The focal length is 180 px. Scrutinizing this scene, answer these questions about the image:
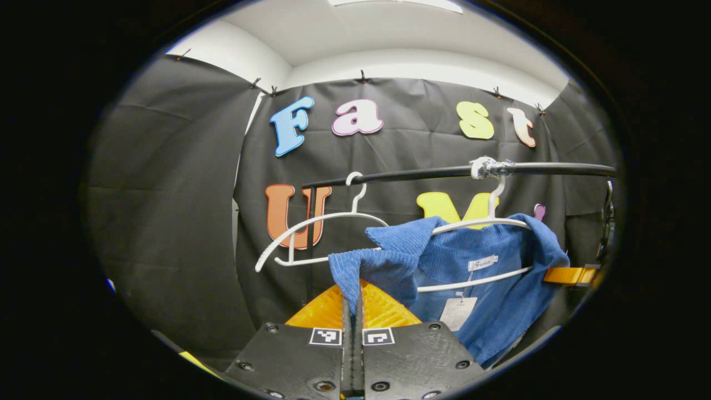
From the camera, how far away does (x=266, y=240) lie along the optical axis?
693 millimetres

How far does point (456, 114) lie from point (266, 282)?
4.002ft

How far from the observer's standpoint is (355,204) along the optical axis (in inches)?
13.57

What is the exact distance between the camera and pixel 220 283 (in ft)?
1.809

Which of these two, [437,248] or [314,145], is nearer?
[437,248]

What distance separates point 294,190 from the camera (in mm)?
685

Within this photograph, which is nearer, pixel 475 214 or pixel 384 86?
pixel 475 214

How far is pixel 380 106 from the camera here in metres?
0.665

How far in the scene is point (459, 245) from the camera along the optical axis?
0.597 ft

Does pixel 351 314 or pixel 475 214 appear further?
pixel 475 214

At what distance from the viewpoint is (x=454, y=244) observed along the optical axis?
183mm

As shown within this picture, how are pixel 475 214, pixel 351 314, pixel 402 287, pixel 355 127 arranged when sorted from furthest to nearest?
pixel 355 127 → pixel 475 214 → pixel 402 287 → pixel 351 314

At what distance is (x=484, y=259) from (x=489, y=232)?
4.1 cm

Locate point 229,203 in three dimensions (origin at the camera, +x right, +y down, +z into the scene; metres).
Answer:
(-0.560, -0.009, 0.654)

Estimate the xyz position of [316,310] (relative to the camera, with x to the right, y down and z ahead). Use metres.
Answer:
(-0.024, 0.073, 0.089)

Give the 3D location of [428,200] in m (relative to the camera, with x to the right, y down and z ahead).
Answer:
(0.256, -0.016, 0.579)

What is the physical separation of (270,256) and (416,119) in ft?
2.984

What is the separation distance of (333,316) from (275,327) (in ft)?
0.116

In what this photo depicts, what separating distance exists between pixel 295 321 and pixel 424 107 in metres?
0.856

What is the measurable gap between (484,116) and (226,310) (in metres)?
1.575

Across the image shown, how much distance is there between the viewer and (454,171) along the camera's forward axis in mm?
202

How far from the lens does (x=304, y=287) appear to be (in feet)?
2.121

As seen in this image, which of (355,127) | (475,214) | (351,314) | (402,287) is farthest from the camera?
(355,127)
